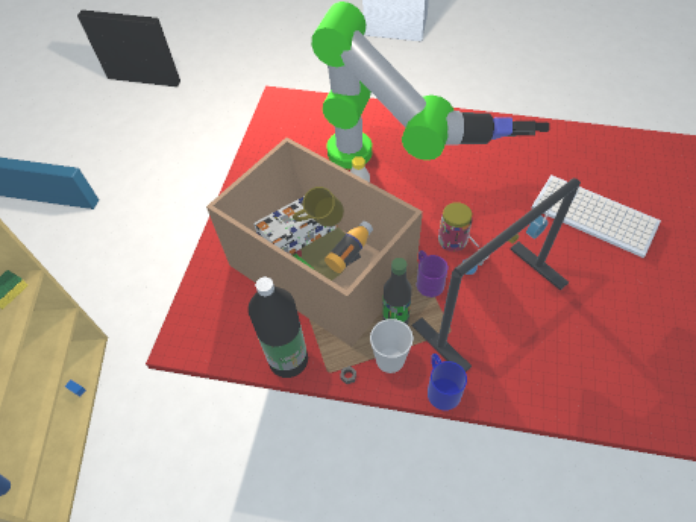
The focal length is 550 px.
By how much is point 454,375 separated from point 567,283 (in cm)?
38.4

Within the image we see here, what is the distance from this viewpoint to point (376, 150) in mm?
1581

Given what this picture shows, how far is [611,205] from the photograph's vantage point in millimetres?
1410

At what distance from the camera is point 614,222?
54.28 inches

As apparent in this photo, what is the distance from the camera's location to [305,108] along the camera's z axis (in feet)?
5.561

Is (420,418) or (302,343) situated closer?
(302,343)

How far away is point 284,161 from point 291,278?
0.318 m

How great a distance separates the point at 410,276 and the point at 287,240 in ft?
1.019

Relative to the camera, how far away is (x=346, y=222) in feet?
4.518

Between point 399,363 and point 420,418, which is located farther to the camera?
point 420,418

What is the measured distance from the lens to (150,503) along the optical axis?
5.971 feet

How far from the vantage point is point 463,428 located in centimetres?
191.0

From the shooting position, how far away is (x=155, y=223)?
98.85 inches

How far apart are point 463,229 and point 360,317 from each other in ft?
1.107

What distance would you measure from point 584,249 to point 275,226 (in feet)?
2.512

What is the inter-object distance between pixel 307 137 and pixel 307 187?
29.8 cm

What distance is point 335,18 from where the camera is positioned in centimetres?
123.7

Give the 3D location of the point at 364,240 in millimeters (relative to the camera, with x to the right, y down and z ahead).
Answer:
(36, -44, 1183)

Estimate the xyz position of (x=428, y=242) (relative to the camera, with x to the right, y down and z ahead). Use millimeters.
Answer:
(204, -48, 1389)

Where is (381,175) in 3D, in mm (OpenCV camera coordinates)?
(93, -236, 1527)
